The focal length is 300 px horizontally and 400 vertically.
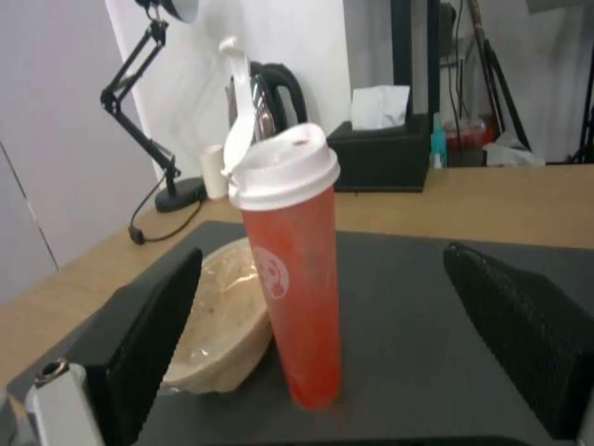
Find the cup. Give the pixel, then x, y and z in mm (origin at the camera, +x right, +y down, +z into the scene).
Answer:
[294,266], at (-3, 24, 224)

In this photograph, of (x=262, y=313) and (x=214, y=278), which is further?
(x=214, y=278)

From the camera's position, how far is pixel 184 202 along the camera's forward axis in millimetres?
820

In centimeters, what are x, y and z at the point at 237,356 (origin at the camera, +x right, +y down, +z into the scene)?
(-6.0, 9.9, 30.0)

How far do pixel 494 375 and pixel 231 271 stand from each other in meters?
0.313

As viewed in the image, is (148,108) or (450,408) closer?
(450,408)

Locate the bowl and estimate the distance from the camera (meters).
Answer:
[216,322], 0.374 meters

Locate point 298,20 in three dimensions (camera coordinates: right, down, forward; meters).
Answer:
(0.001, -0.370, 0.724)

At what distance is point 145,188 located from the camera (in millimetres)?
1208

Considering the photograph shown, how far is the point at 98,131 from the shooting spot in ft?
3.513

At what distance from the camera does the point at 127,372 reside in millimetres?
73

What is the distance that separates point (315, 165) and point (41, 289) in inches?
27.01

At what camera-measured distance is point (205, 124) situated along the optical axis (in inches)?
39.71

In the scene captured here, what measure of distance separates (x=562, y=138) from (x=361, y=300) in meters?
3.016

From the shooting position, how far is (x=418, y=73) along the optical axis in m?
0.763

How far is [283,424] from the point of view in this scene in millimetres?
285

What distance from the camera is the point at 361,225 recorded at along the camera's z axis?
1.816 feet

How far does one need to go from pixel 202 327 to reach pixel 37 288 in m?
0.497
